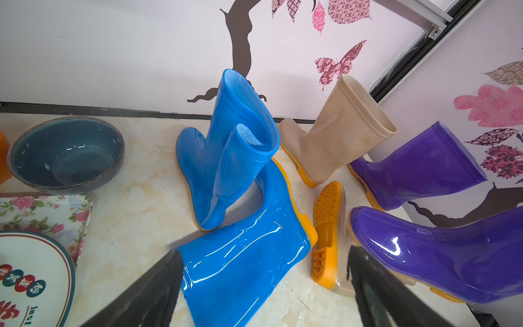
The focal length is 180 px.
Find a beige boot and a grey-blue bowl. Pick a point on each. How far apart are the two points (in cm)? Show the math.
Beige boot: pixel (353, 125), depth ≈ 38.7 cm
Grey-blue bowl: pixel (66, 157), depth ≈ 33.6 cm
Gap in the image plane ≈ 55.7 cm
Depth gap = 38.7 - 33.6 = 5.1 cm
Total distance = √(gap in the image plane² + depth gap²) = √(55.7² + 5.1²) = 55.9 cm
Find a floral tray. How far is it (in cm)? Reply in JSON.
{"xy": [57, 216], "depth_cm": 30.2}
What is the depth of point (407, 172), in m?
0.494
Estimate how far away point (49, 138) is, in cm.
31.6
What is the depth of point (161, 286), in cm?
7.8
